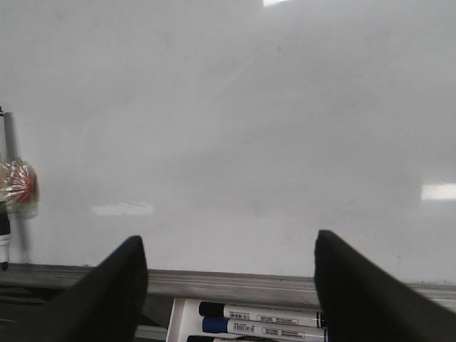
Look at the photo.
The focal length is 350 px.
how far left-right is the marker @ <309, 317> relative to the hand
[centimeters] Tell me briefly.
5.5 centimetres right, roughly.
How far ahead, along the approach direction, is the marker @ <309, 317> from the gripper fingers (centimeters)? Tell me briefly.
9.0 centimetres ahead.
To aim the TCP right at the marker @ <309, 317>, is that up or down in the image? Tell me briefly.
Go down to aim at the marker @ <309, 317>.
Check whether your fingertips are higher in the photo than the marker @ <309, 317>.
Yes.
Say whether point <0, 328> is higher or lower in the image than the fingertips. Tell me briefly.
In the image, point <0, 328> appears lower than the fingertips.
